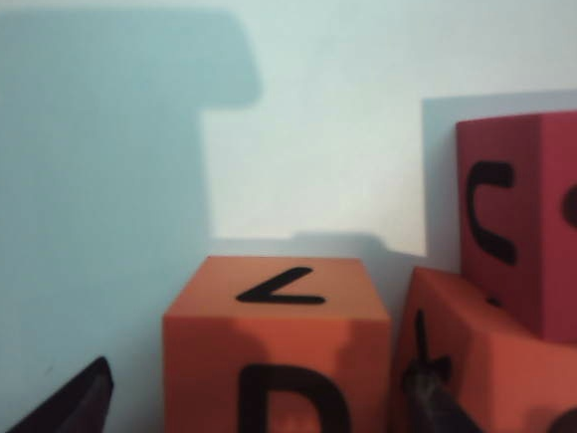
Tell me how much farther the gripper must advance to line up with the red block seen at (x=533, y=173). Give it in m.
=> around 0.025 metres
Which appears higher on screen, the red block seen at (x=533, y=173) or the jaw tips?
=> the red block seen at (x=533, y=173)
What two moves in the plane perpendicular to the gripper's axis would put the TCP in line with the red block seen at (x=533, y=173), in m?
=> right 0.060 metres, then up 0.035 metres
